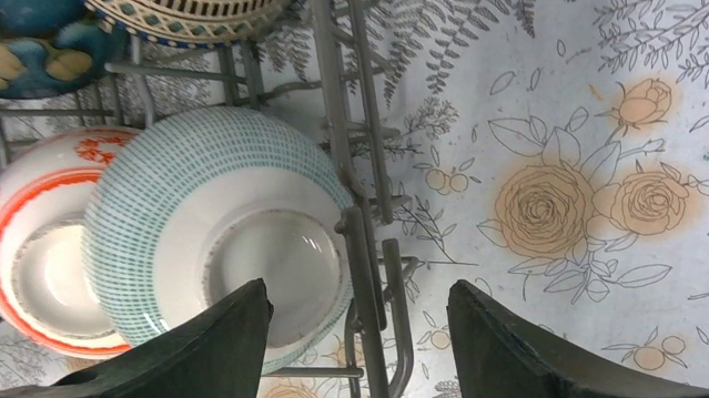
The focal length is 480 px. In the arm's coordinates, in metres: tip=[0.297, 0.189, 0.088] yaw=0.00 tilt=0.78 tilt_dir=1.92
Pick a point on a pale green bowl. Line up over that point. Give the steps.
Pale green bowl: at (218, 227)
Spot straight below the gripper: (416, 246)
Error right in the image ≈ -0.045 m
Error up in the image ≈ 0.020 m
Image right, in the arm's axes = (cos(yaw), sin(yaw)) = (cos(0.00), sin(0.00)) = (1.000, 0.000)
Image up, in the arm's axes = (-sin(yaw), cos(yaw)) = (0.000, 1.000)
Move = error right · image right + error up · image up = -0.045 · (1.000, 0.000) + 0.020 · (0.000, 1.000) = (-0.045, 0.020) m
New position = tip + move = (0.297, 0.189) + (-0.045, 0.020) = (0.252, 0.209) m
Length of the move = √((-0.045)² + 0.020²) = 0.049 m
Lined up already (within 0.02 m)? 0.049 ≥ 0.02, so no
